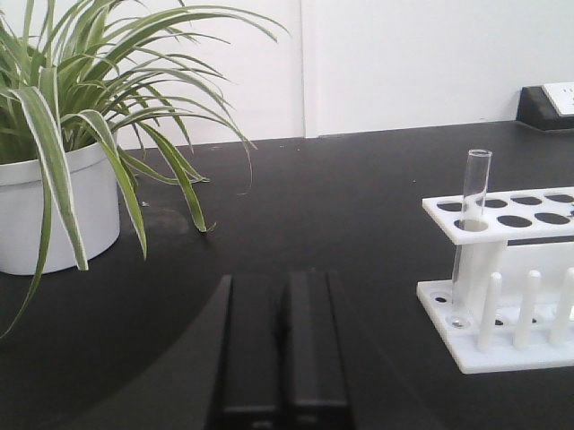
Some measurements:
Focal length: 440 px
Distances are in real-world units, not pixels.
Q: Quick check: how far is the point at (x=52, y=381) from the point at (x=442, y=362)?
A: 11.5 inches
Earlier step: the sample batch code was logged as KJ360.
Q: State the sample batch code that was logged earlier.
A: Batch code KJ360
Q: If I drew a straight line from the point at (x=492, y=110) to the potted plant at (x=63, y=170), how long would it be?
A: 34.0 inches
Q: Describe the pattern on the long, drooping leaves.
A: The leaves have lengthwise stripes of green and pale cream.
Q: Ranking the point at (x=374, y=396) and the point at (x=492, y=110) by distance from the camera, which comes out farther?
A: the point at (x=492, y=110)
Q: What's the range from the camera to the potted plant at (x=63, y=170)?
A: 12.1 inches
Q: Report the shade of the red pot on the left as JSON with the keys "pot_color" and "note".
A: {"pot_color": "white", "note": "The pot on the left is white, not red."}
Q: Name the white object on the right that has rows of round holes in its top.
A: It is a test tube rack.
